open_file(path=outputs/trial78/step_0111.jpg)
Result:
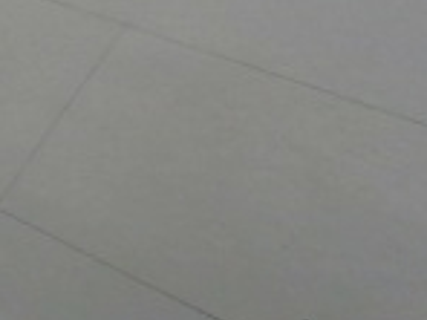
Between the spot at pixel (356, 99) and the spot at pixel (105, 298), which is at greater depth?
the spot at pixel (356, 99)

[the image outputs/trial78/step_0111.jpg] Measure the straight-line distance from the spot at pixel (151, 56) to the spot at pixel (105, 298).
9.8 cm

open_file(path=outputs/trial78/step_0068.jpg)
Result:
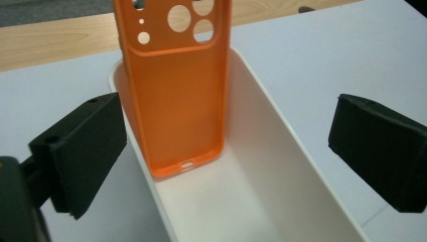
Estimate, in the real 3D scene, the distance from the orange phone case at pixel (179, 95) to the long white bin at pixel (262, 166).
9.0 cm

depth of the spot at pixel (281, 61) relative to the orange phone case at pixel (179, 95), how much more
14.5 cm

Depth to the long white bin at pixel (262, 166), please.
18.4 cm

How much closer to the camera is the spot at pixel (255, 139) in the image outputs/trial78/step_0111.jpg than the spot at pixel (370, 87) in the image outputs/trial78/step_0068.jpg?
10.3 cm

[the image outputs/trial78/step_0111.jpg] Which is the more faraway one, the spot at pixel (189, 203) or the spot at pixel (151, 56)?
the spot at pixel (151, 56)

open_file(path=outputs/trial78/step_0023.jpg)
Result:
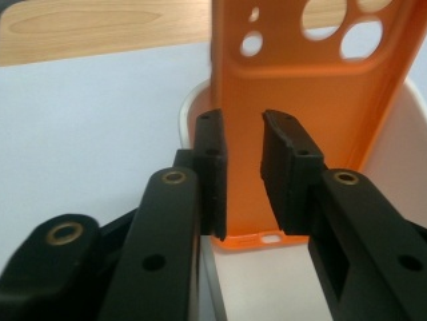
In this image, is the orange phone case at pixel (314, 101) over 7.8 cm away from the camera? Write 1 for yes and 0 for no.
1

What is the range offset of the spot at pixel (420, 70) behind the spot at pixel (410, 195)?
11.5 cm

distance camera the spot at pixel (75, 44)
26.5 cm

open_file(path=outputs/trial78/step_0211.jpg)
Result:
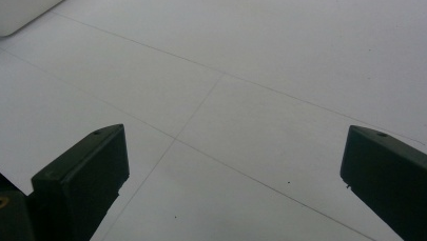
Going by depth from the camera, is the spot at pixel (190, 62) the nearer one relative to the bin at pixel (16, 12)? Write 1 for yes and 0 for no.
1

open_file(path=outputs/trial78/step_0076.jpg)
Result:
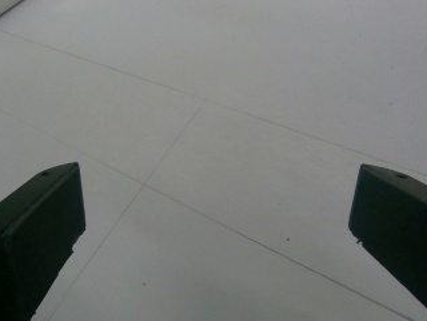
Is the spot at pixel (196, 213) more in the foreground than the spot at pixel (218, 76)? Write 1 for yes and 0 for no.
1

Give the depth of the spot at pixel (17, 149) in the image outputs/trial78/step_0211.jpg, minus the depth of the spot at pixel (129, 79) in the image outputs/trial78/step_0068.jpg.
8.7 cm

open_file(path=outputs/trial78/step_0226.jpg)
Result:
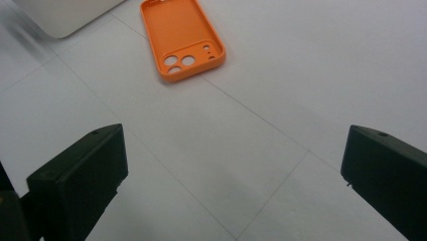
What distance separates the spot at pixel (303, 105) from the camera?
20.5 cm

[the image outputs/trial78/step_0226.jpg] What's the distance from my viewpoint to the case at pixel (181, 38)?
26.6 cm

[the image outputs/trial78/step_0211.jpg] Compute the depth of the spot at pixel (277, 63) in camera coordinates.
25.1 cm

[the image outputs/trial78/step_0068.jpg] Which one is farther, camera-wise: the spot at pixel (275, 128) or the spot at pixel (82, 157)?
the spot at pixel (275, 128)

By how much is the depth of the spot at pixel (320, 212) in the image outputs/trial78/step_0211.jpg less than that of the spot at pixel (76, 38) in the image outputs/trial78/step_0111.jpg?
7.9 cm

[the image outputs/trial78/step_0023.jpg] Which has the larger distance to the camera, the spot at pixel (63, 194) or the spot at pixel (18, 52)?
the spot at pixel (18, 52)

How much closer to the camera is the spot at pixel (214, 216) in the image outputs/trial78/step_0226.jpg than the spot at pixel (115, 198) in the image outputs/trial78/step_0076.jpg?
3.9 cm

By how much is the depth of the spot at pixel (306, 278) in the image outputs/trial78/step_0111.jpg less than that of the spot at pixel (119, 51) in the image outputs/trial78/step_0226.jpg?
7.3 cm

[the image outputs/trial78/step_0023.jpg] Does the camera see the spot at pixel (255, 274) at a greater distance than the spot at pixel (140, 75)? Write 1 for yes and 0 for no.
0

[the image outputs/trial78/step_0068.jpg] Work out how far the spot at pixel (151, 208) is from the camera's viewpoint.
18.7 cm

